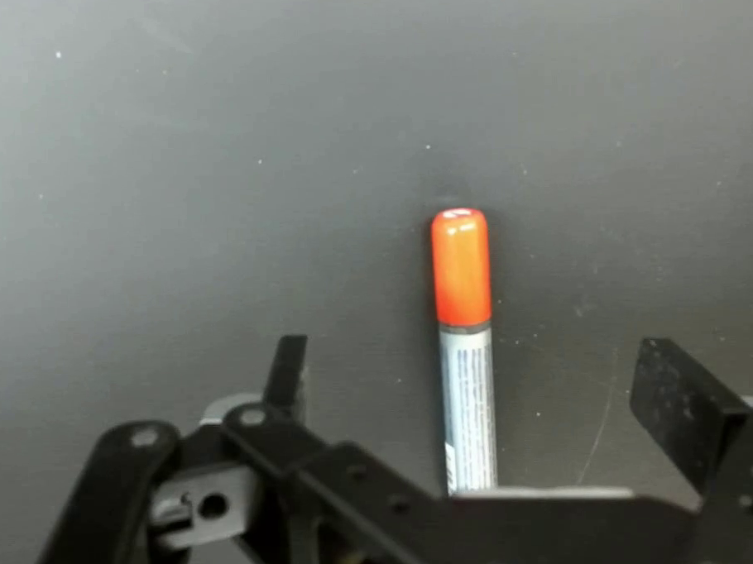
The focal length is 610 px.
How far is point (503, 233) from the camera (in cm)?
20.9
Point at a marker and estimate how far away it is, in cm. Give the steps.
Pixel: (460, 224)
Opposite edges: (441, 352), (490, 349)
Apparent size = √((490 − 441)² + (352 − 349)²) = 49 px
Actual size ≈ 1.7 cm
Distance from the camera = focal length × actual size ÷ apparent size = 610 × 1.7 ÷ 49 = 21.2 cm
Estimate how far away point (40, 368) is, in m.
0.22
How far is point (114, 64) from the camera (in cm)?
18.6
